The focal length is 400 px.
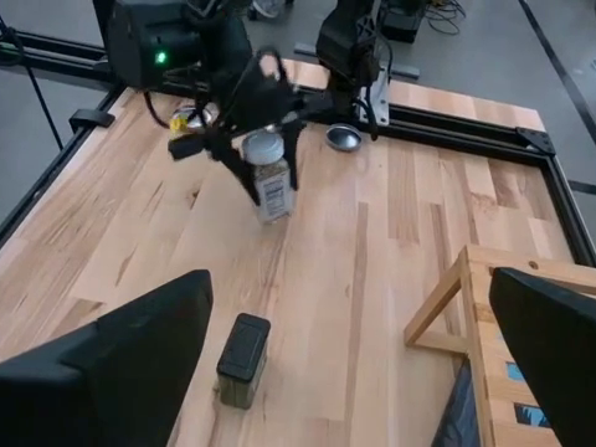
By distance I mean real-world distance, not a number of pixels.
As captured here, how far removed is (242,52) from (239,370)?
28.9 cm

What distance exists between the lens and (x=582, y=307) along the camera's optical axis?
0.253 ft

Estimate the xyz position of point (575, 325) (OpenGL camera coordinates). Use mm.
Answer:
(53, -20, -75)

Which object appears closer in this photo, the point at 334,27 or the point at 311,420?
the point at 311,420

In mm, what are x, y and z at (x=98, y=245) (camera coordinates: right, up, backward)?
(-235, -26, -486)

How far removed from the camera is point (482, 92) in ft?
7.220

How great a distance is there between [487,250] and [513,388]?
11.3cm

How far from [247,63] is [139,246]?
0.824 ft

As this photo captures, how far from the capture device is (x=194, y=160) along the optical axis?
594 millimetres

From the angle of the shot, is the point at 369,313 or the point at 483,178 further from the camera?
the point at 483,178

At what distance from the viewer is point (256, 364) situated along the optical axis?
13.25 inches

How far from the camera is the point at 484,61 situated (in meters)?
2.438

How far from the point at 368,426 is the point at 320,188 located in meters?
0.320

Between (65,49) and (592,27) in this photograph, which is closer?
(65,49)

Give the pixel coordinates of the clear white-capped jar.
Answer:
(270, 174)

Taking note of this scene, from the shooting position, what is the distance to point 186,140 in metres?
0.400

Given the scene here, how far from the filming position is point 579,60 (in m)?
2.620

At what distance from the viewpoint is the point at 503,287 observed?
100 mm
